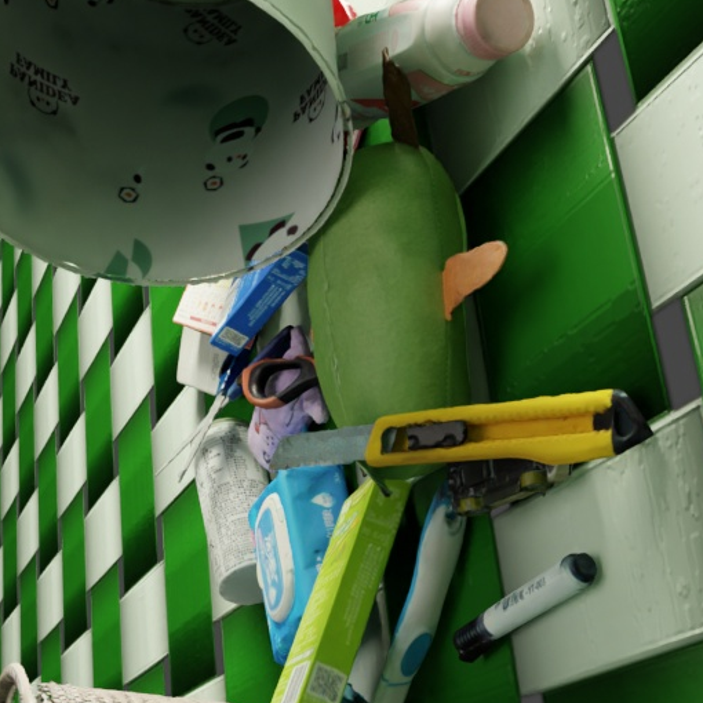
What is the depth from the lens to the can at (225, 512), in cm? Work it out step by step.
Edges: (222, 418), (251, 604)
Actual size parallel to the image plane ≈ 15.0 cm
Size in the image = √((251 - 222)² + (604 - 418)²) = 188 px
Focal length ≈ 1260 px
Distance = focal length × actual size / size in the image = 1260 × 15.0 / 188 = 100.5 cm
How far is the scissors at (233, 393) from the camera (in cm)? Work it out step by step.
Edges: (294, 325), (173, 481)
Actual size parallel to the image plane ≈ 15.8 cm
Size in the image = √((294 - 173)² + (481 - 325)²) = 197 px
Distance = focal length × actual size / size in the image = 1260 × 15.8 / 197 = 101.1 cm
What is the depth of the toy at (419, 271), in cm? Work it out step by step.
Edges: (382, 54), (368, 440)
Actual size parallel to the image plane ≈ 22.5 cm
Size in the image = √((382 - 368)² + (440 - 54)²) = 386 px
Distance = focal length × actual size / size in the image = 1260 × 22.5 / 386 = 73.4 cm
